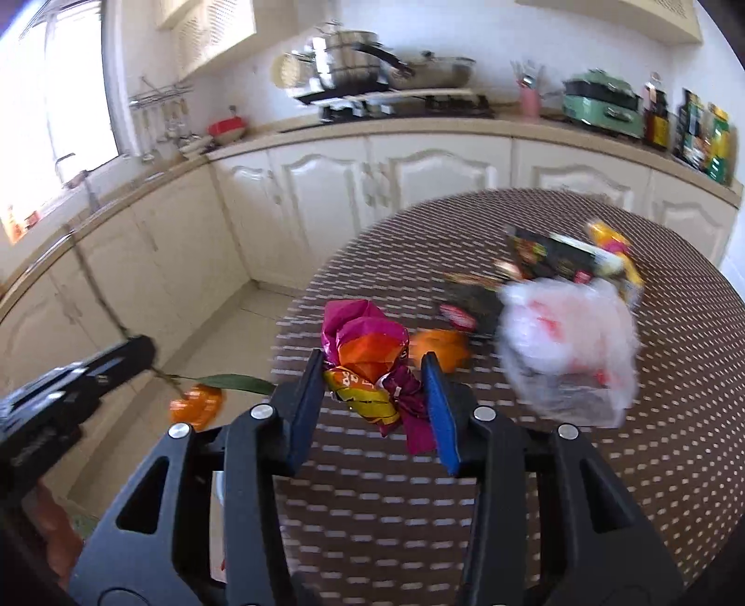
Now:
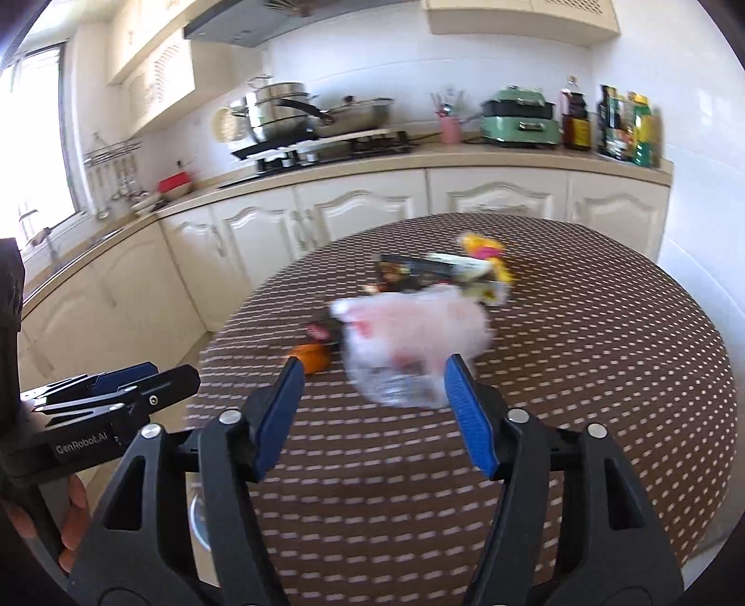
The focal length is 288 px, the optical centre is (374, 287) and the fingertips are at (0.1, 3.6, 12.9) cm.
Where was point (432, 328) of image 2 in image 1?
[606, 331]
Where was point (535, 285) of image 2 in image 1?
[652, 290]
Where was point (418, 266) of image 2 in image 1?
[554, 249]
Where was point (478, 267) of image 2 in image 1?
[613, 262]
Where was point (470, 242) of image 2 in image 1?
[599, 231]
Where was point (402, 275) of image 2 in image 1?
[539, 256]
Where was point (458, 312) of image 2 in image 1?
[619, 313]
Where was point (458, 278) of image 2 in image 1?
[596, 270]
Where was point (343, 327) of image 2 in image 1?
[505, 315]
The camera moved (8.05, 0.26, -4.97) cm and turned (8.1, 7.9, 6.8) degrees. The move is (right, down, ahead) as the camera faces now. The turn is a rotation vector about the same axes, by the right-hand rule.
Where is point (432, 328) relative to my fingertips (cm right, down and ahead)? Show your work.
In image 1: (606, 331)
Lens distortion: too large to triangulate
Depth ~ 18.4 cm
Right of the camera = (x - centre x) * depth / focal length = (432 - 374) * 18.4 / 288 = 3.7 cm
Down from the camera = (y - centre y) * depth / focal length = (328 - 287) * 18.4 / 288 = 2.6 cm
From the fingertips = (right, down, depth) - fingertips = (3.7, 2.6, 18.4) - (0.1, 3.6, 12.9) = (3.6, -1.0, 5.5) cm
Would closing now pinch that exact spot? no
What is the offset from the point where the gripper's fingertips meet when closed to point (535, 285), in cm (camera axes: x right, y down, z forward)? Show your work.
In image 1: (652, 290)
Lens distortion: too large to triangulate
Depth ~ 27.1 cm
Right of the camera ~ 17.1 cm
Down from the camera ~ -0.2 cm
From the fingertips = (right, down, depth) - fingertips = (17.1, -0.2, 27.1) - (0.1, 3.6, 12.9) = (17.0, -3.8, 14.2) cm
Would closing now pinch that exact spot? no
